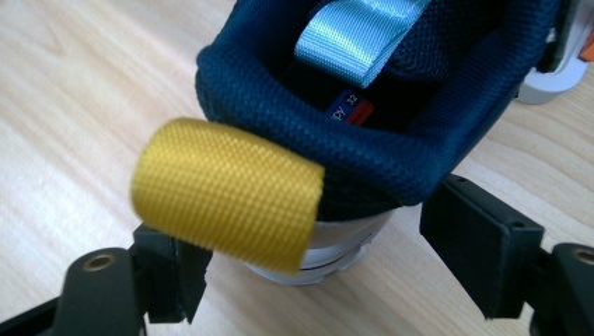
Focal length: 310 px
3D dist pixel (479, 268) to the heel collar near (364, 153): 44 millimetres
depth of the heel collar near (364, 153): 56 millimetres
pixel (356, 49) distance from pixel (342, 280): 99 millimetres
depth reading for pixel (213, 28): 168 millimetres
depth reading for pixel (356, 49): 70 millimetres
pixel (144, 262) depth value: 65 millimetres
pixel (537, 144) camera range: 156 millimetres
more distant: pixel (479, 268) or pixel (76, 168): Pixel (76, 168)
